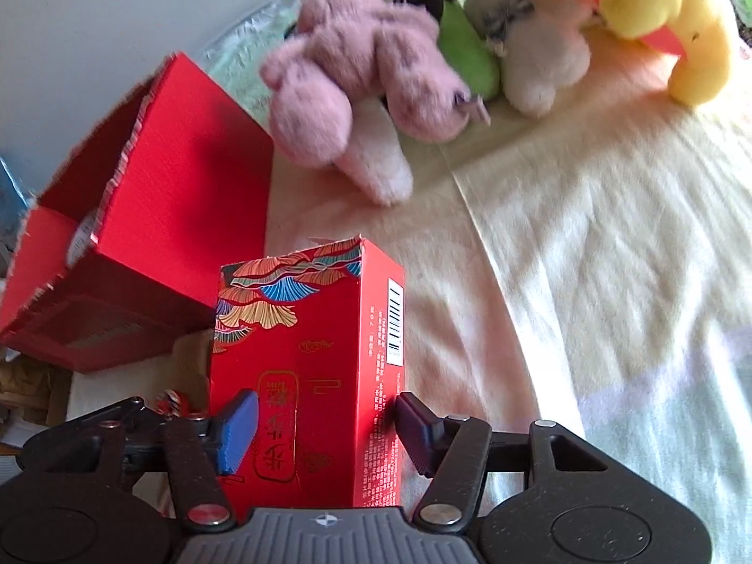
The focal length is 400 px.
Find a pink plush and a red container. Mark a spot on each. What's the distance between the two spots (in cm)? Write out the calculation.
Pink plush: pixel (355, 45), depth ≈ 15.4 cm
Red container: pixel (308, 325), depth ≈ 13.2 cm
Offset across the image ≈ 12.7 cm
Depth offset = 15.4 - 13.2 = 2.2 cm
Straight-line distance = sqrt(offset across the image^2 + depth offset^2) = sqrt(12.7^2 + 2.2^2) = 12.9 cm
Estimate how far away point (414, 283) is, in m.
0.21
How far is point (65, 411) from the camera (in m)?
1.15
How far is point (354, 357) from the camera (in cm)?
12.3
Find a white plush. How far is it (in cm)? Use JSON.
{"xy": [544, 50], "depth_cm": 16.0}
